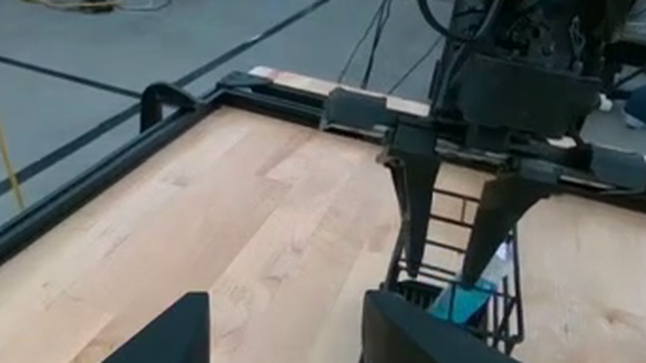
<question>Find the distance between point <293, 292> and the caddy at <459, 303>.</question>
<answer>0.132 m</answer>
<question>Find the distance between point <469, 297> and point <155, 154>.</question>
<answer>0.375 m</answer>
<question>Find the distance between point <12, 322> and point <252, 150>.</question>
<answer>0.349 m</answer>
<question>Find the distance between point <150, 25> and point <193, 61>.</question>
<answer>0.701 m</answer>
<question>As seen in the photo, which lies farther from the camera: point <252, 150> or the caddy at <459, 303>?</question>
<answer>point <252, 150></answer>
